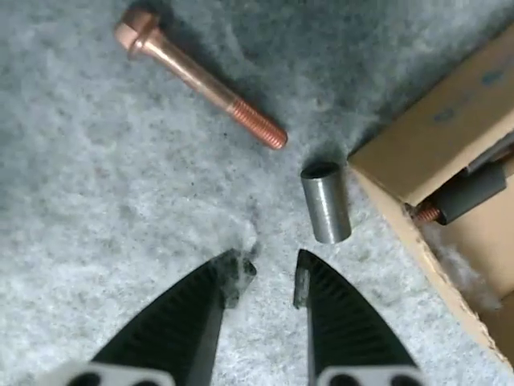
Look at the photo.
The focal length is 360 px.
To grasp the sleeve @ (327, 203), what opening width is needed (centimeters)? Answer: Maybe 2 centimeters.
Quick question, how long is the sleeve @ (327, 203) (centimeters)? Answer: That's around 4 centimeters.
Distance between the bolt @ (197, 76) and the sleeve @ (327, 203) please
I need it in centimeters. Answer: 8 centimeters
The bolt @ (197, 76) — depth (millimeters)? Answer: Approximately 133 millimeters.
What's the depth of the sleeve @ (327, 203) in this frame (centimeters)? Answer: 16 centimeters.
